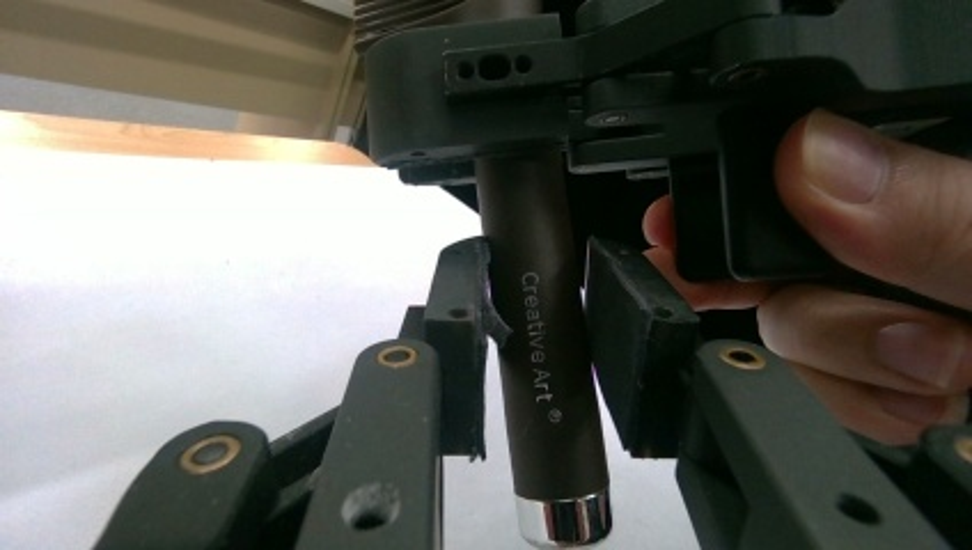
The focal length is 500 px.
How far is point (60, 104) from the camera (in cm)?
129.3
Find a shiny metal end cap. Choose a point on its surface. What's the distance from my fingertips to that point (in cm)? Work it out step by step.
Where the fingertips would meet: at (530, 284), depth ≈ 11.2 cm
Shiny metal end cap: at (562, 523), depth ≈ 8.9 cm
Forward = object depth - fingertip depth = 8.9 - 11.2 = -2.3 cm
Right of the fingertips ≈ 0.4 cm
Down from the fingertips ≈ 4.3 cm
Distance = sqrt(forward^2 + right^2 + down^2) = sqrt((-2.3)^2 + 0.4^2 + 4.3^2) = 4.9 cm
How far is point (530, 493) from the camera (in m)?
0.09
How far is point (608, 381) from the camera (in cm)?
8.8
